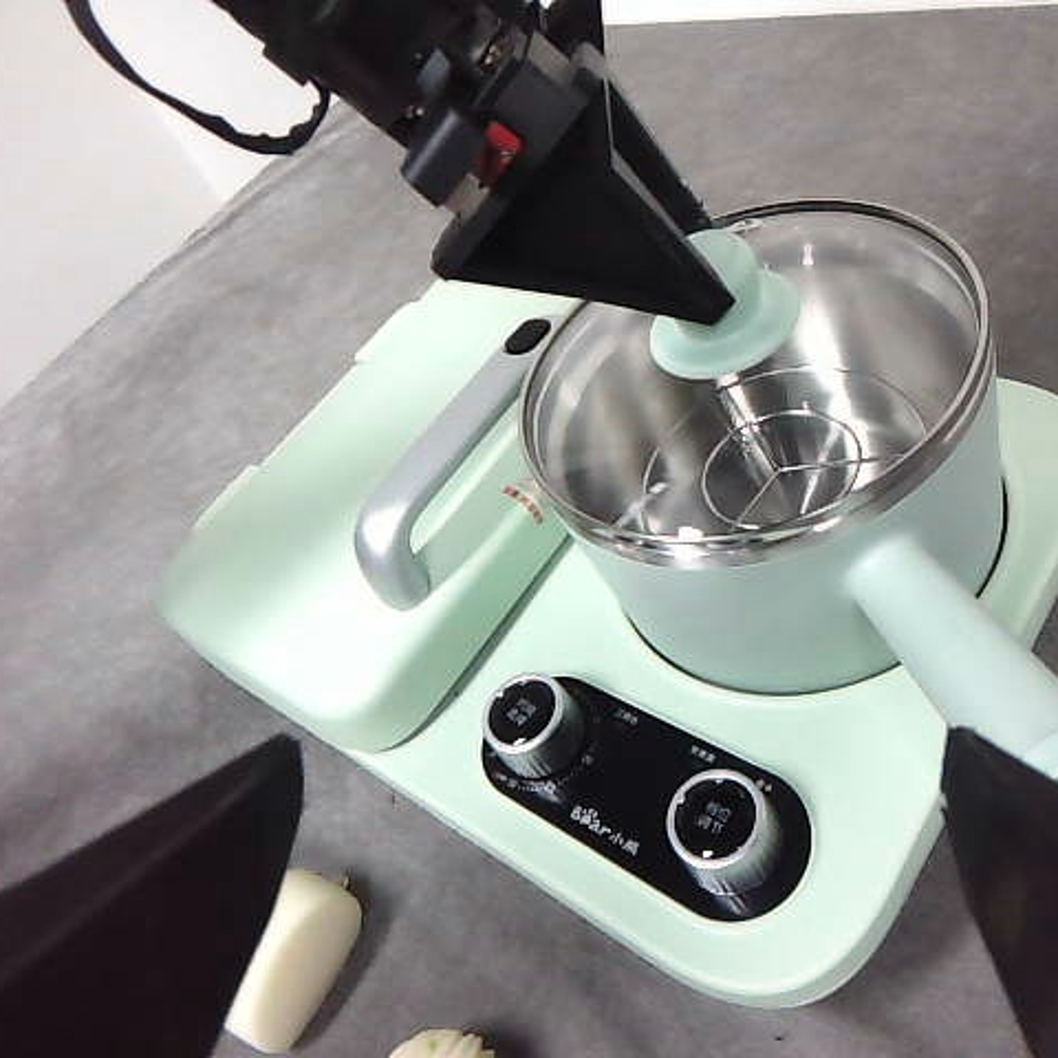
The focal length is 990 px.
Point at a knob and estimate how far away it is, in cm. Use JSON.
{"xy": [532, 726], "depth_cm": 35.2}
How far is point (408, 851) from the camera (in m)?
0.427
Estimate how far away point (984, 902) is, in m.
0.109
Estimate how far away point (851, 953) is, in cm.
29.2
